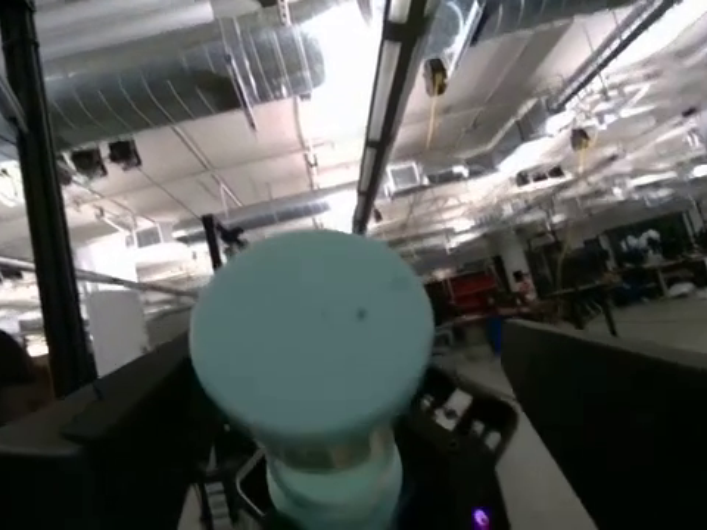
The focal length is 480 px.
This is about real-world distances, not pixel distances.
<question>what is distance between pixel <224, 156> and pixel <257, 227></question>
<answer>4.5 ft</answer>
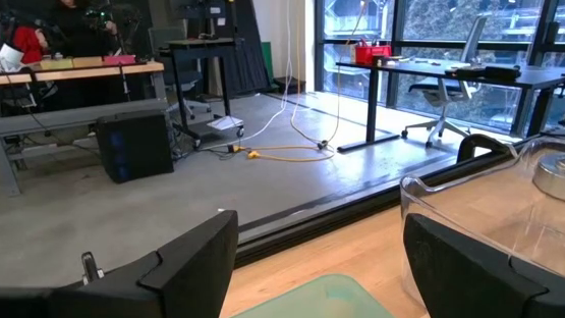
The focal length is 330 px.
<question>what is distance between pixel <550, 4> and pixel <157, 98></question>
<answer>11.0 ft</answer>
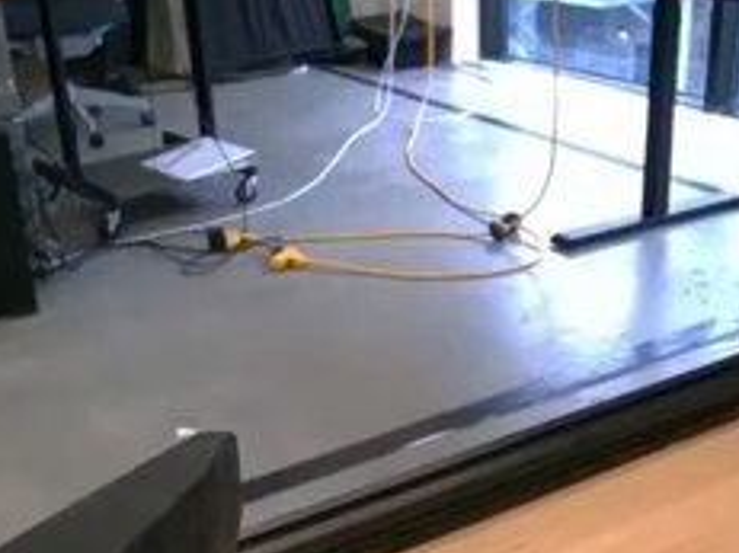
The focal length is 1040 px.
<question>what is distance between pixel <529, 433> and pixel <84, 238></question>
<answer>9.7 ft</answer>
